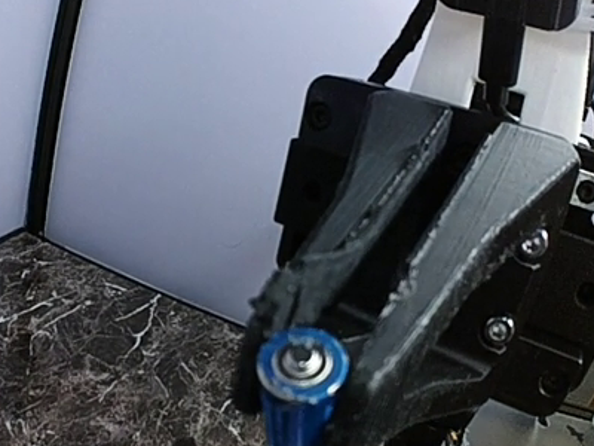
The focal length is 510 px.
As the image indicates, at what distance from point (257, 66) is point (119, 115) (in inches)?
10.57

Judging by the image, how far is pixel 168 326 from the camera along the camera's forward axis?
29.98 inches

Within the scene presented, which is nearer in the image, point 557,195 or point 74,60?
point 557,195

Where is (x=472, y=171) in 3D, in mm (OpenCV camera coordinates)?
(32, -9, 89)

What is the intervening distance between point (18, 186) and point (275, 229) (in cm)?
48.7

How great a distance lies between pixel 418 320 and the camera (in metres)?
0.06

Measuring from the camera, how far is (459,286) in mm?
71

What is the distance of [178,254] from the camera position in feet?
2.96

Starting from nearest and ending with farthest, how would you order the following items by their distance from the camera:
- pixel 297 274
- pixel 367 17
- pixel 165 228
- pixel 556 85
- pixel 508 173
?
pixel 297 274 < pixel 508 173 < pixel 556 85 < pixel 367 17 < pixel 165 228

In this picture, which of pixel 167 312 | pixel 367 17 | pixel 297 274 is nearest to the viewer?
pixel 297 274

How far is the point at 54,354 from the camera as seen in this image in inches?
24.14

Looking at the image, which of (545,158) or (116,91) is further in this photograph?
(116,91)

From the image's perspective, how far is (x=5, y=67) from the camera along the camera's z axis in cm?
70.3

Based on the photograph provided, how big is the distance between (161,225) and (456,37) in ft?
2.66

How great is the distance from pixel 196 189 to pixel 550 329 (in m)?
0.78

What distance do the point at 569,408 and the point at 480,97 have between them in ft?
3.08

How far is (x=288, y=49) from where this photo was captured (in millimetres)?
751

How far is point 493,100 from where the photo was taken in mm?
129

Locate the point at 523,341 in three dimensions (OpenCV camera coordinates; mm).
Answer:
(58, 30, 119)

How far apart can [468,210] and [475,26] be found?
0.08m

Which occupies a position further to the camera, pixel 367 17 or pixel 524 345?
pixel 367 17

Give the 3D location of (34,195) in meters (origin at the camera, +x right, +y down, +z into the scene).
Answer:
(-0.510, -0.048, 0.904)

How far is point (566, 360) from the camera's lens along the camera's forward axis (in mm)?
115
